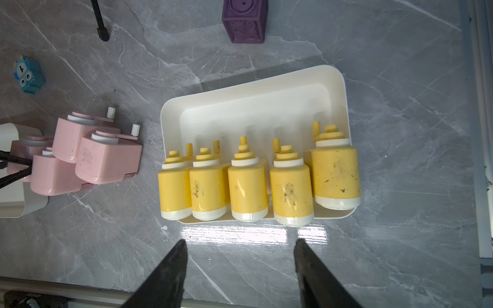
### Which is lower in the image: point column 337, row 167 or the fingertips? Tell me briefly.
The fingertips are lower in the image.

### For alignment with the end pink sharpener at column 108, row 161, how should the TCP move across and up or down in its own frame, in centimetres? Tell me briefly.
Shift 20.8 centimeters to the left and 4.6 centimeters down.

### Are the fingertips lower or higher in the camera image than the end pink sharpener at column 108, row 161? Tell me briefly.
In the camera image, the fingertips appear lower than the end pink sharpener at column 108, row 161.

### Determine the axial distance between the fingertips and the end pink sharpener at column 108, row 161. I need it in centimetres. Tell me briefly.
Roughly 17.0 centimeters ahead of the tips.

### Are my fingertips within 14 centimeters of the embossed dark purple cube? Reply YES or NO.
NO

